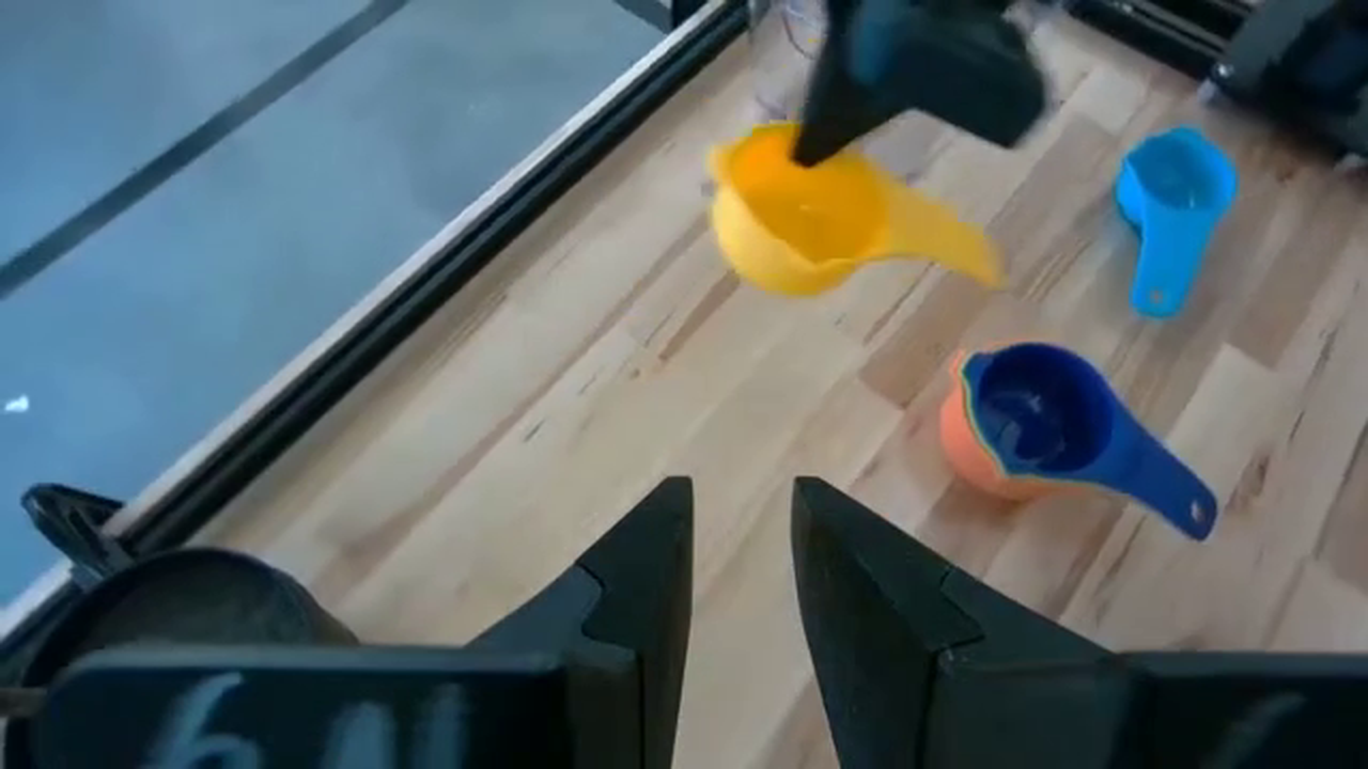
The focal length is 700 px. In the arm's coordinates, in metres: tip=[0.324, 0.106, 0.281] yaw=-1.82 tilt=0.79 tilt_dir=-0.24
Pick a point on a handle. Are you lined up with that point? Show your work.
Handle: pixel (69, 513)
Where the gripper would land if it went straight down: (715, 659)
Error right in the image ≈ -0.356 m
Error up in the image ≈ 0.072 m
Image right, in the arm's axes = (cos(yaw), sin(yaw)) = (cos(-1.82), sin(-1.82)) = (-0.247, -0.969)
Image up, in the arm's axes = (-sin(yaw), cos(yaw)) = (0.969, -0.247)
Move = error right · image right + error up · image up = -0.356 · (-0.247, -0.969) + 0.072 · (0.969, -0.247) = (0.158, 0.327) m
Goal = tip + move = (0.324, 0.106) + (0.158, 0.327) = (0.482, 0.433) m
Length of the move = √(0.158² + 0.327²) = 0.363 m
Lined up (within 0.02 m)? 0.363 ≥ 0.02, so no
